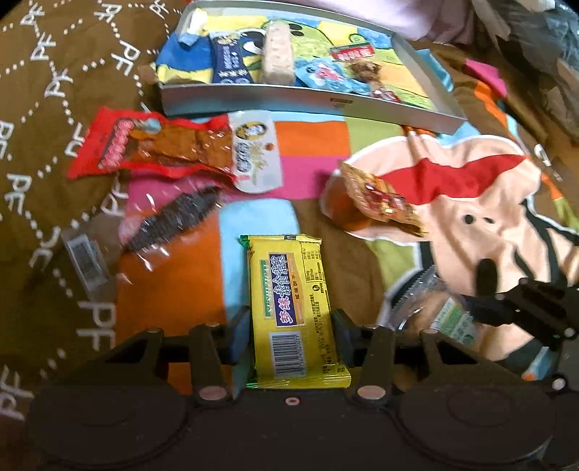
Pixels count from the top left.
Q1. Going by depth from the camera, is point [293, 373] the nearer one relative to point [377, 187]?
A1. yes

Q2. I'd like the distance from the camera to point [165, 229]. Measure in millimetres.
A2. 161

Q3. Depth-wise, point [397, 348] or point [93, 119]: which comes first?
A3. point [397, 348]

